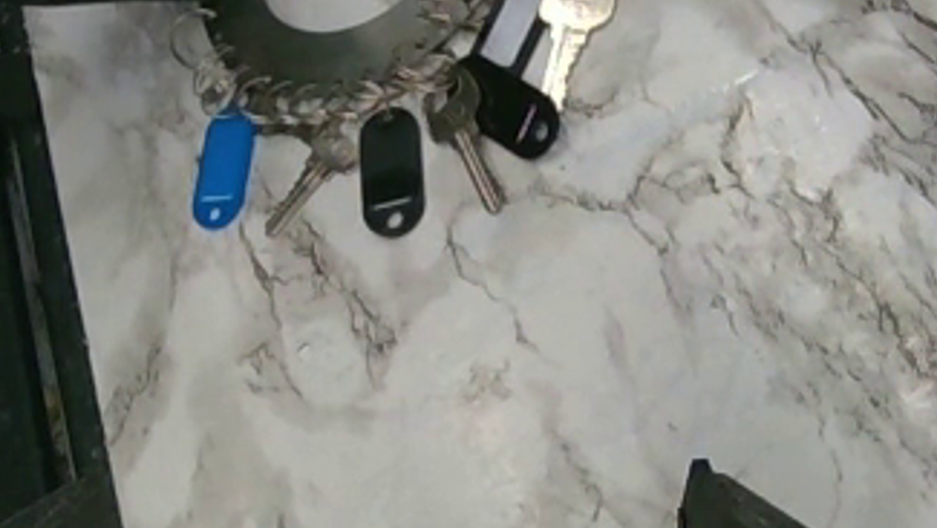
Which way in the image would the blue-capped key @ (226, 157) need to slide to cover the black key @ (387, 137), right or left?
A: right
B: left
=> A: right
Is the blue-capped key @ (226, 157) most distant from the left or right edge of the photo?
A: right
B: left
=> A: right
